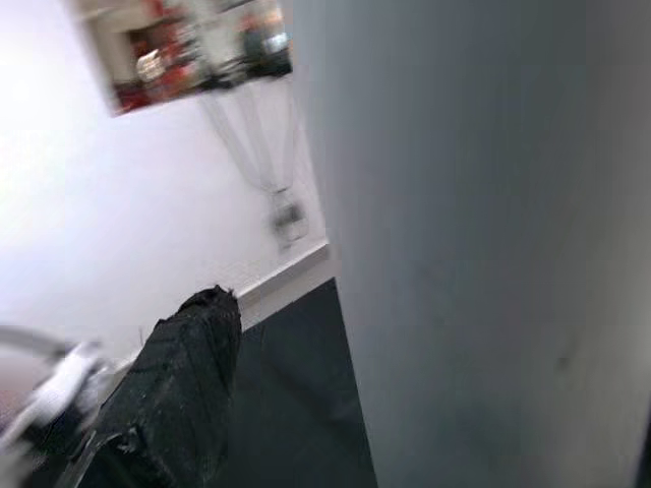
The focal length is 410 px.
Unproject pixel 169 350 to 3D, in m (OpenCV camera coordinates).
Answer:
(-0.028, 0.020, 0.073)

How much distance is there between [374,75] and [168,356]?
0.058 meters

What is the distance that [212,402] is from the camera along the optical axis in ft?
0.248

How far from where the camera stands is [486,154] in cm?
6.0

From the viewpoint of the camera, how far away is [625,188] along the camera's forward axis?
0.202ft

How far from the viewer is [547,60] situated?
5.5 cm

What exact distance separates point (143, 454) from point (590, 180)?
3.06 inches

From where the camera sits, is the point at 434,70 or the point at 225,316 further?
the point at 225,316

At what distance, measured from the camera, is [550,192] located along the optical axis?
0.061 m

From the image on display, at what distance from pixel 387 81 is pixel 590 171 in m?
0.033

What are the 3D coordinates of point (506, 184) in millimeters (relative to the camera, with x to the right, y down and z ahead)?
(27, -8, 61)

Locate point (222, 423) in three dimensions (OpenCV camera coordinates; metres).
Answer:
(-0.019, 0.034, 0.076)

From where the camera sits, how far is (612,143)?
5.9cm

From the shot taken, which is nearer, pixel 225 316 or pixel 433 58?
pixel 433 58

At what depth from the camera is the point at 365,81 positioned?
0.065 metres

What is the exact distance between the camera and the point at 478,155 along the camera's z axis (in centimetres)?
6.0

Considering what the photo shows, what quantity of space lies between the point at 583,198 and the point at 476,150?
0.018 meters

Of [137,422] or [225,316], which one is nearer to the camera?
[137,422]

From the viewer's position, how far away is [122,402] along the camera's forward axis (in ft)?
0.211

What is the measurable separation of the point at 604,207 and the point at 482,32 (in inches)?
1.27
